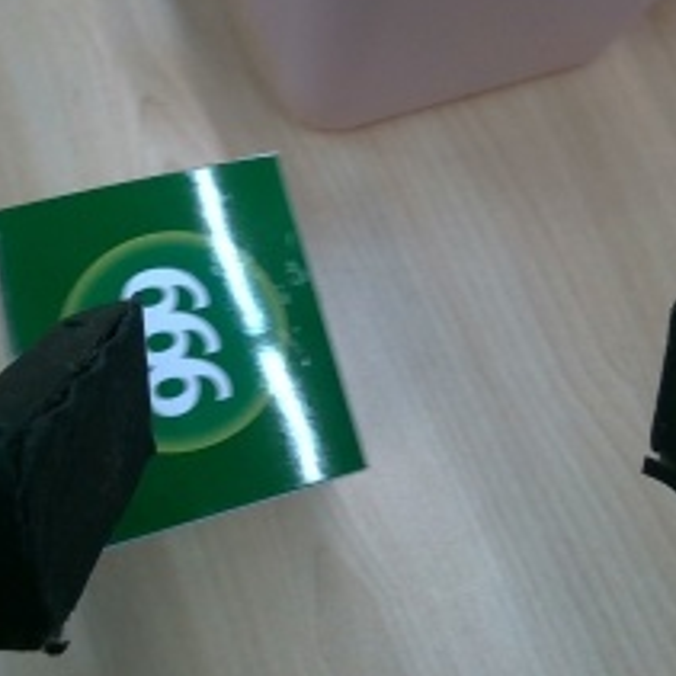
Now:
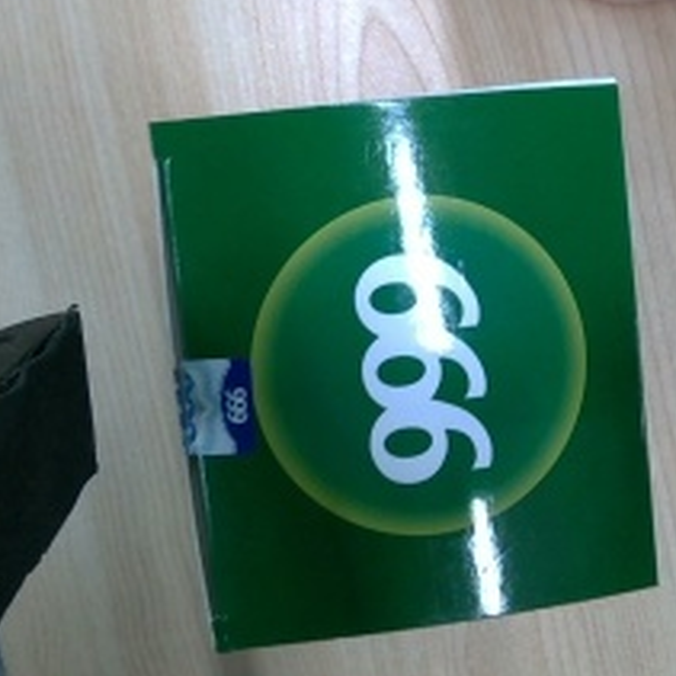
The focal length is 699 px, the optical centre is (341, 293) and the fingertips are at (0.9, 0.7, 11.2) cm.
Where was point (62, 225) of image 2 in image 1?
out of view
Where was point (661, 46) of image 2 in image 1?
[378, 154]
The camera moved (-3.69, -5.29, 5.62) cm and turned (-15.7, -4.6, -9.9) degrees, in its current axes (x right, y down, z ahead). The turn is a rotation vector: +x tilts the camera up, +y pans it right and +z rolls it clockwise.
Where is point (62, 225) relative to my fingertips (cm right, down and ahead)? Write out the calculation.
Same point in image 1: out of view, so can't triangulate
Depth by eye ~ 17.8 cm
Right of the camera = (x - centre x) * depth / focal length = (62 - 341) * 17.8 / 699 = -7.1 cm
Down from the camera = (y - centre y) * depth / focal length = (225 - 293) * 17.8 / 699 = -1.7 cm
Offset = (right, down, depth) - fingertips = (-7.1, -1.7, 17.8) - (0.9, 0.7, 11.2) = (-8.0, -2.4, 6.6) cm
Between the fingers? no
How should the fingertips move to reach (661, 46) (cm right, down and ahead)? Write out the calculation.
Same point in image 1: (378, 154)
Lens distortion: small
With the camera's turn undone = (378, 154) rotated by (15.7, 4.6, 9.9) degrees = (485, -49)
Disparity in x = 485 - 661 = -176 px
Pixels from centre = 485 - 341 = 144 px
Depth = (focal length * move right - pixels from centre * move ahead) / disparity = (699 * (-3.69) - 144 * 5.62) / (-176) = (-2579.31 - 809.28) / (-176) = -3388.59 / (-176) = 19.3 cm
Right of the camera = (x - centre x) * depth / focal length = (661 - 341) * 19.3 / 699 = 8.8 cm
Down from the camera = (y - centre y) * depth / focal length = (46 - 293) * 19.3 / 699 = -6.8 cm
Offset = (right, down, depth) - fingertips = (8.8, -6.8, 19.3) - (0.9, 0.7, 11.2) = (7.9, -7.5, 8.1) cm
Between the fingers? no
